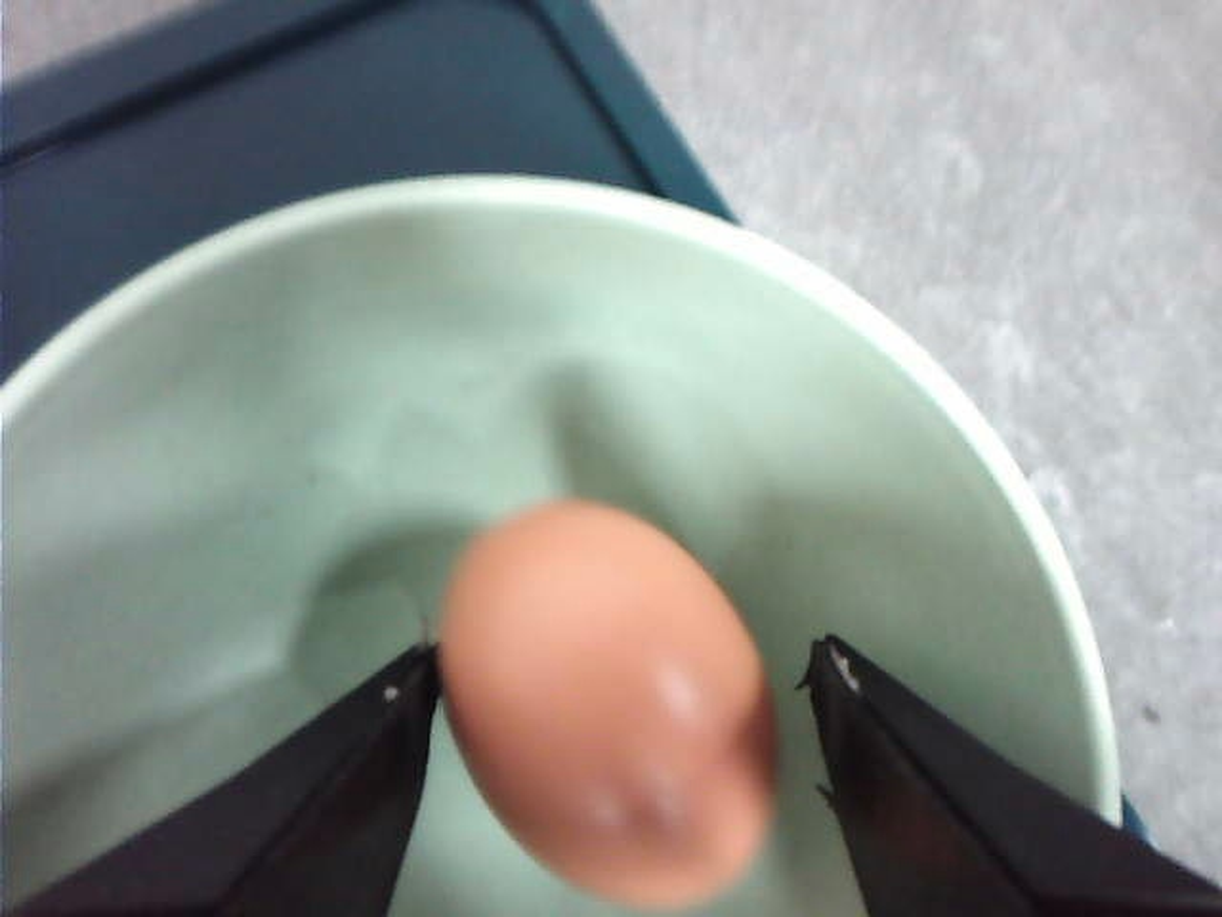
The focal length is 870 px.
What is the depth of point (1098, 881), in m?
0.07
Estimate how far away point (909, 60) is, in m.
0.19
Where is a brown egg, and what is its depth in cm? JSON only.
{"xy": [608, 698], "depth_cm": 10.6}
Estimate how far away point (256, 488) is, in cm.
13.0
